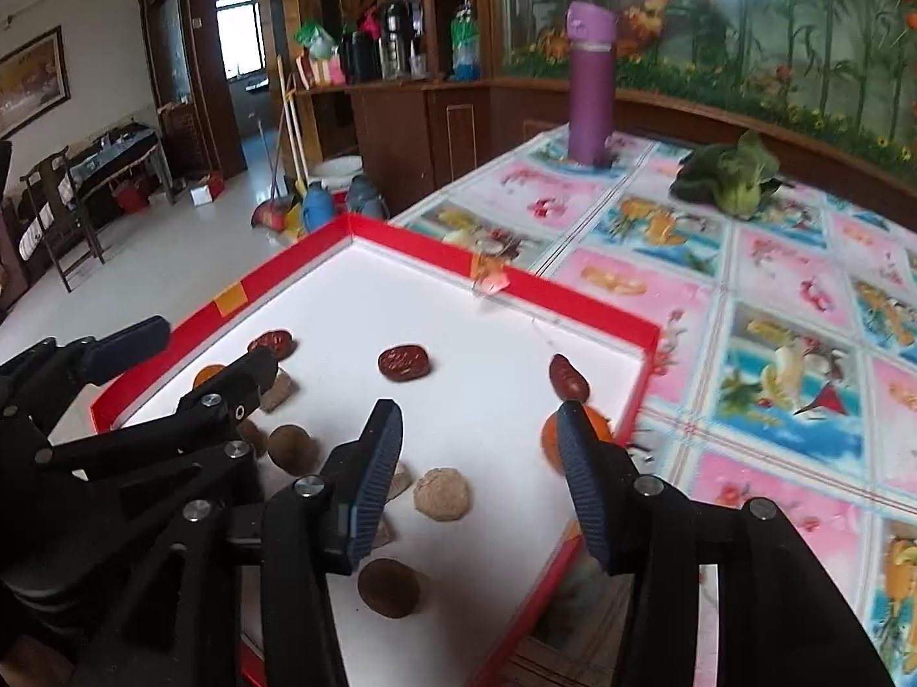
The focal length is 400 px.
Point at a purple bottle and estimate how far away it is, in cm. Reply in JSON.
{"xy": [589, 25], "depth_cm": 39.2}
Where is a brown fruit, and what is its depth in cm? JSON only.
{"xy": [568, 382], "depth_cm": 20.9}
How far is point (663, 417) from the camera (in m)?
0.204
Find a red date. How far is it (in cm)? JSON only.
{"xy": [405, 362], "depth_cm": 21.6}
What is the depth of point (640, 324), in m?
0.227
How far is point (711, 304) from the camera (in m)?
0.277
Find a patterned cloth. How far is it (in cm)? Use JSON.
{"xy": [774, 386], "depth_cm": 21.1}
